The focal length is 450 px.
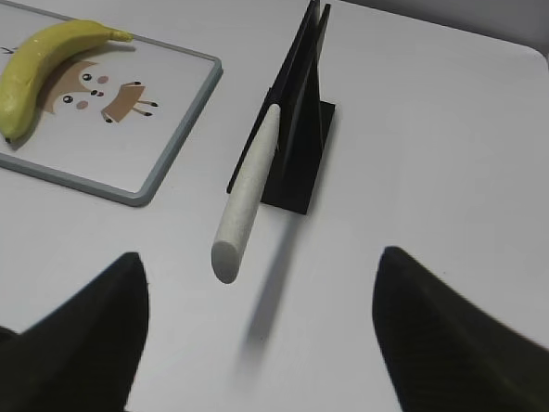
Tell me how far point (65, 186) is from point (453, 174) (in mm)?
370

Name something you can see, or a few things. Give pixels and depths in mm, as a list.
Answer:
- board (171,149): 432 mm
- stand (300,143): 449 mm

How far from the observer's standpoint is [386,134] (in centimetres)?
48.7

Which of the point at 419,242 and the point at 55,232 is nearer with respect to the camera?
the point at 55,232

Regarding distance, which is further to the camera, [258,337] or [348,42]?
[348,42]

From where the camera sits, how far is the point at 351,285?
380 millimetres

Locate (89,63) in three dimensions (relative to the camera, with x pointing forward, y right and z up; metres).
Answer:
(0.488, -0.200, 0.154)

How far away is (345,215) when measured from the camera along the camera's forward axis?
0.419 m

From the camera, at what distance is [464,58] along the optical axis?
0.579 metres

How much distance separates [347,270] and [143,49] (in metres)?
0.338

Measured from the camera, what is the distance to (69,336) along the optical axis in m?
0.080

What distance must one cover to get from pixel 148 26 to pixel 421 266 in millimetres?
528

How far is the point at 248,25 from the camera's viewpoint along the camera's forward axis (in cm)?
57.0

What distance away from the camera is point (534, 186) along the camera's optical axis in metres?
0.465

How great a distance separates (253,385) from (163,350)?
0.070m

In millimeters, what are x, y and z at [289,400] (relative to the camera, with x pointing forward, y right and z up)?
(324, 11, -135)

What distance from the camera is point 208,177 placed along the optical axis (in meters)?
0.428

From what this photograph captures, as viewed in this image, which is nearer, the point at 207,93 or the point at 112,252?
the point at 112,252
